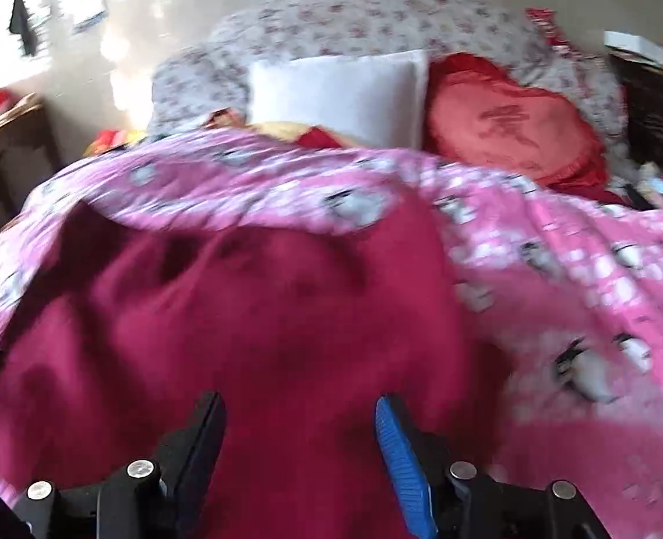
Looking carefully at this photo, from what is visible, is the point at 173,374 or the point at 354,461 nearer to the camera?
the point at 354,461

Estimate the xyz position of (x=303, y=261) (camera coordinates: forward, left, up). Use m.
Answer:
(0.219, 0.017, 0.005)

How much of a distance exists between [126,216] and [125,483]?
0.326m

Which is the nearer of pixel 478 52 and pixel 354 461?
pixel 354 461

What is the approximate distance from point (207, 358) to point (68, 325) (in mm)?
137

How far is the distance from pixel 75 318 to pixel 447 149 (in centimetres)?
70.3

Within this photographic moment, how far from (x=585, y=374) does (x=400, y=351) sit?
137mm

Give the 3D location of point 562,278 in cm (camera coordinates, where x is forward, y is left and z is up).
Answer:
(27.3, -20.7, -0.3)

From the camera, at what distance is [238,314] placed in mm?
202

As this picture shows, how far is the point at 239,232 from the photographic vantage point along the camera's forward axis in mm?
245

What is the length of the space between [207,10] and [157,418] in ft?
4.340

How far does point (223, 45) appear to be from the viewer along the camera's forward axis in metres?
0.802

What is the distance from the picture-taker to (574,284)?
27.6 centimetres

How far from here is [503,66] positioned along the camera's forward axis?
678mm

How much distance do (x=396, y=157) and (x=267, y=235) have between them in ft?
0.894

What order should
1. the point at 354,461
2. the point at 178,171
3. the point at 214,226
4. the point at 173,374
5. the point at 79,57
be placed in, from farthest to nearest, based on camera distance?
the point at 79,57
the point at 178,171
the point at 214,226
the point at 173,374
the point at 354,461

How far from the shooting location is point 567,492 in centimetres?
5.9

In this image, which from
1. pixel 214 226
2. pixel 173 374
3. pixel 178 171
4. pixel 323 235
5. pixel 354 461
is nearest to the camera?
pixel 354 461

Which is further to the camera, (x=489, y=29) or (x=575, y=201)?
(x=489, y=29)

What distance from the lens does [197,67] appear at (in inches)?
32.81

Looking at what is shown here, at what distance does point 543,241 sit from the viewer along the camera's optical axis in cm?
31.0

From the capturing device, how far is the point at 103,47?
3.521 ft

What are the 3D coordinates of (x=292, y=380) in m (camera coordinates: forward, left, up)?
(0.169, 0.019, -0.054)
